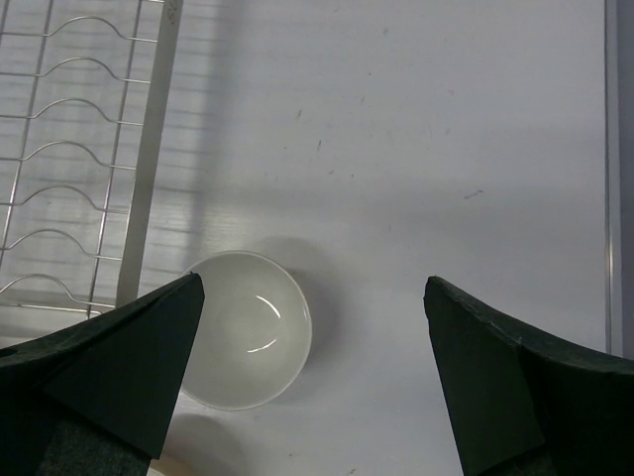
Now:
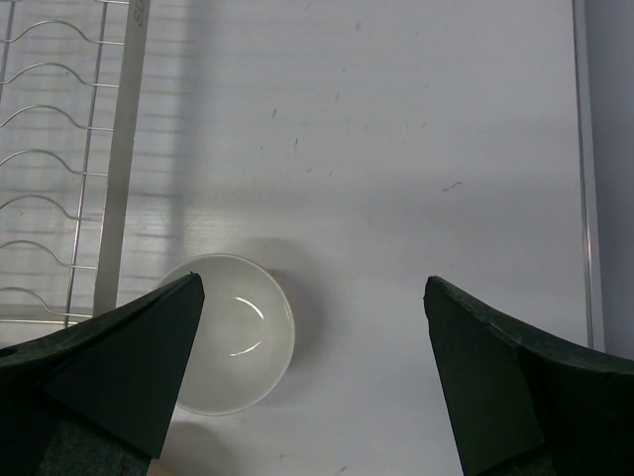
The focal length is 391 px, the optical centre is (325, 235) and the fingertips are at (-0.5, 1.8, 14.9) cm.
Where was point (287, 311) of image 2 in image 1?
[305, 311]
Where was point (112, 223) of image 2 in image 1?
[137, 216]
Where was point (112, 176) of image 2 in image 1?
[140, 170]
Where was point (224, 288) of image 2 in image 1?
[241, 285]
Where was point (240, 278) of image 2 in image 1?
[258, 275]
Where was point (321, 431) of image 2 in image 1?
[332, 433]
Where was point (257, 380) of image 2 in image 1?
[271, 378]
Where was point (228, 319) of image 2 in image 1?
[244, 316]
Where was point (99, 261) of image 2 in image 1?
[124, 252]
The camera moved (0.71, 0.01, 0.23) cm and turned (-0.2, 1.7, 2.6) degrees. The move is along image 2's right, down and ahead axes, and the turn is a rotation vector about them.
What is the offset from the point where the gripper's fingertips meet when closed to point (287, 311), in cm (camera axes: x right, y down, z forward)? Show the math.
Match in image 1: (305, 311)
Lens distortion: small
With the camera's turn undone = (305, 311) rotated by (0.2, -1.7, -2.6) degrees = (297, 311)
Shift in x = 297 − 287 = 10 px
Pixels from centre = 297 − 325 = -28 px
Depth = (focal length × move right − pixels from centre × move ahead) / shift = (391 × 0.71 − (-28) × 0.23) / 10 = (277.61 − (-6.44)) / 10 = 284.05 / 10 = 28.4 cm
Right of the camera = (x − centre x) × depth / focal length = (287 − 325) × 28.4 / 391 = -2.8 cm
Down from the camera = (y − centre y) × depth / focal length = (311 − 235) × 28.4 / 391 = 5.5 cm
From the fingertips = (right, down, depth) − fingertips = (-2.8, 5.5, 28.4) − (-0.5, 1.8, 14.9) = (-2.3, 3.7, 13.5) cm
Between the fingers? no
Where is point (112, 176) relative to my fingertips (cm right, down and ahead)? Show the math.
Match in image 1: (140, 170)
Lens distortion: small
With the camera's turn undone = (140, 170) rotated by (0.2, -1.7, -2.6) degrees = (123, 176)
Shift in x = 123 − 112 = 11 px
Pixels from centre = 123 − 325 = -202 px
Depth = (focal length × move right − pixels from centre × move ahead) / shift = (391 × 0.71 − (-202) × 0.23) / 11 = (277.61 − (-46.46)) / 11 = 324.07 / 11 = 29.5 cm
Right of the camera ≈ -16.2 cm
Down from the camera ≈ -4.6 cm
From the fingertips = (right, down, depth) − fingertips = (-16.2, -4.6, 29.5) − (-0.5, 1.8, 14.9) = (-15.7, -6.4, 14.6) cm
Between the fingers? no
